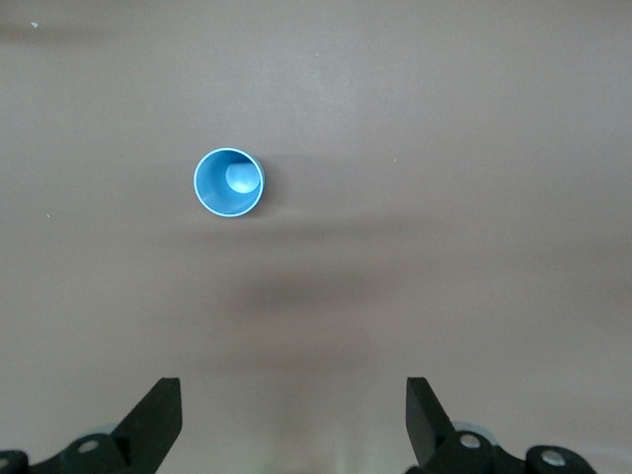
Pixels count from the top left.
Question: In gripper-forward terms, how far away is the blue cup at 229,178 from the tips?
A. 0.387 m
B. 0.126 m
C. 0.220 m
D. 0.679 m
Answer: A

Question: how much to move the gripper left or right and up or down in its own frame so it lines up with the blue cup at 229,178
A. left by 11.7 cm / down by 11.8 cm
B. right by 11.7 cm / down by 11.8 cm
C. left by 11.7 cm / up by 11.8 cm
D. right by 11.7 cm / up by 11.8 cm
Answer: C

